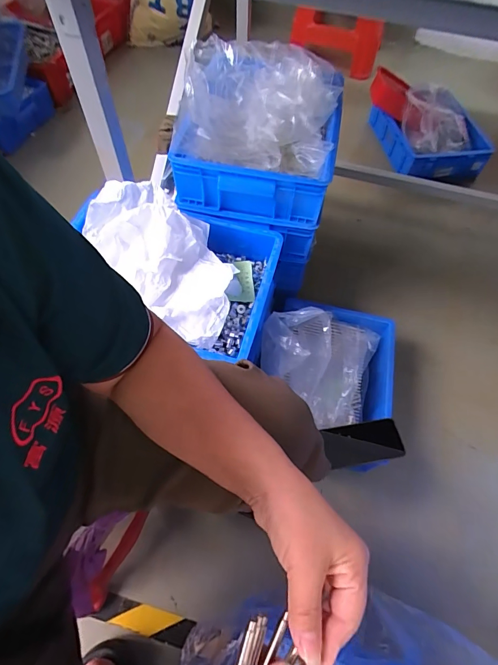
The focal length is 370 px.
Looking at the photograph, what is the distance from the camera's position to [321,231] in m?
1.235

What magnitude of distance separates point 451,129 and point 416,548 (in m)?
1.412

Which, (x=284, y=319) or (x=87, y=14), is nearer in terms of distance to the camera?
(x=87, y=14)

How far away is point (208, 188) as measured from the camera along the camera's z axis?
69.4cm

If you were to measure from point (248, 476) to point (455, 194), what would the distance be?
113.7 cm

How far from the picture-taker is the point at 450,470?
2.687 feet

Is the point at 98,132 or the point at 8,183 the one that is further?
the point at 98,132

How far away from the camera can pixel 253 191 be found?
2.204 ft

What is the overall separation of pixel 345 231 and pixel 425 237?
25.3 cm

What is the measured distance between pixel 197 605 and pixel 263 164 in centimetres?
81.7

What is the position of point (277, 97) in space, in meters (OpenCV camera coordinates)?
(0.058, -0.486, 0.757)

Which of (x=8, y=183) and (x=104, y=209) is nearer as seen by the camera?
(x=8, y=183)

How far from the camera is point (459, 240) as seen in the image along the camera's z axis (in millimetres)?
1152

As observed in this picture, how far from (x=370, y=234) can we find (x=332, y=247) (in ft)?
0.439

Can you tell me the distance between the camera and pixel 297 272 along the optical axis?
32.87 inches

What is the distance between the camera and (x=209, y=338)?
596 mm

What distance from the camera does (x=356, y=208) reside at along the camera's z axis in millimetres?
1168

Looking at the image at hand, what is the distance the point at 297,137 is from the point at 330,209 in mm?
445

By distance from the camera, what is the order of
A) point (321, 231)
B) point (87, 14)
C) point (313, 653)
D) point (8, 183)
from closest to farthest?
point (8, 183)
point (313, 653)
point (87, 14)
point (321, 231)

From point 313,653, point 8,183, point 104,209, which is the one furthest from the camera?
point 104,209

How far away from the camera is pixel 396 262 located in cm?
126.2

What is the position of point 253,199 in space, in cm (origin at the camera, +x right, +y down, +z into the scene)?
(0.8, -25.1, 68.9)

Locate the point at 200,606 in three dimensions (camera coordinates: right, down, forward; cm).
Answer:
(-8.8, 49.9, 66.7)
